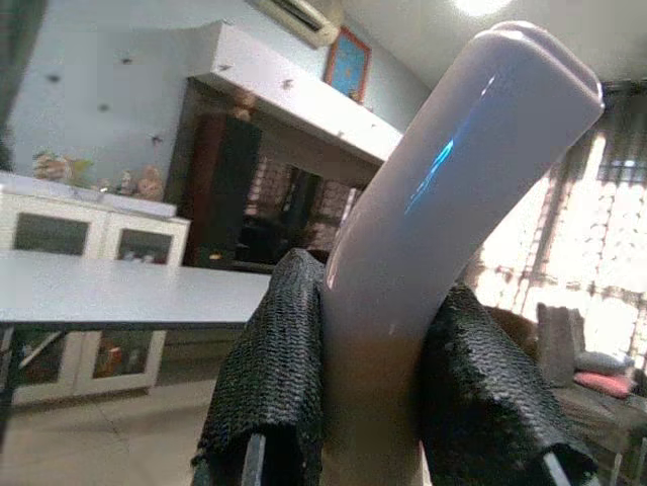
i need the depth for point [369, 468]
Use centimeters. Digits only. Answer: 7.6
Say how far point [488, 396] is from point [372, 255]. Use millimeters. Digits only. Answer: 28
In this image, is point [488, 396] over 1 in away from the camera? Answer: Yes.
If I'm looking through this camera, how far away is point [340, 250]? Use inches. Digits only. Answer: 3.0
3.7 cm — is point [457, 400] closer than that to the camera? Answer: No.
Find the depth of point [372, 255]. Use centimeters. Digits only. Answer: 7.1
